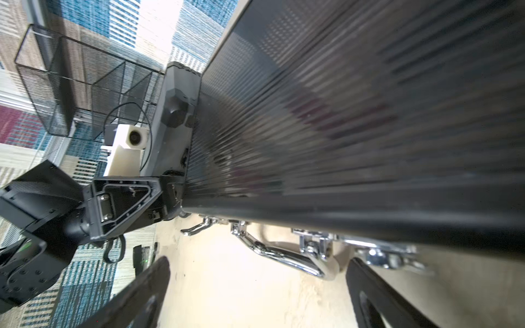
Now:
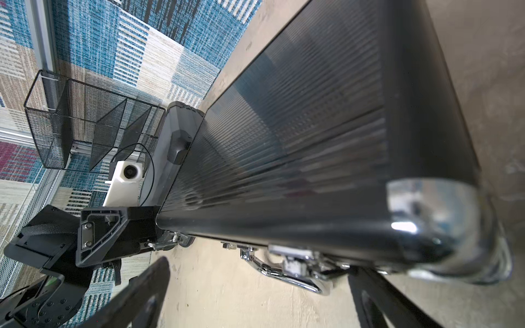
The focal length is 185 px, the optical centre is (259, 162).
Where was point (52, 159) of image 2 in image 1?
[57, 127]
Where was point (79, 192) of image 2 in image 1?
[85, 161]
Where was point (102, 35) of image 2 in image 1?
out of view
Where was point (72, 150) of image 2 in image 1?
[76, 119]
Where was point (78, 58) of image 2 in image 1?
[70, 12]
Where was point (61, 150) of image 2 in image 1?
[64, 117]
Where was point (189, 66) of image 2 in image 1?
[190, 23]
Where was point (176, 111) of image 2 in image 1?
[174, 71]
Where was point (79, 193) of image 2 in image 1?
[86, 162]
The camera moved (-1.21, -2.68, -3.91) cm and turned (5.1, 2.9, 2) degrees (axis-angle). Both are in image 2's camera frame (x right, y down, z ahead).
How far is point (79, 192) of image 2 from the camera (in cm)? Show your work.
Match in image 1: (85, 161)
Lens distortion: small
Without the rotation = (85, 161) rotated by (-5.1, -2.9, -2) degrees = (66, 184)
Parallax in x = 66 − 79 = -13 px
Pixels from centre = 66 − 259 = -193 px
Depth = (focal length × move right − pixels from centre × move ahead) / parallax = (185 × (-1.21) − (-193) × (-3.91)) / (-13) = (-223.85 − 754.63) / (-13) = -978.48 / (-13) = 75.3 cm
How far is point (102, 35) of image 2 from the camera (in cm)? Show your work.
Match in image 1: out of view, so can't triangulate
Depth by eye ≈ 46.9 cm
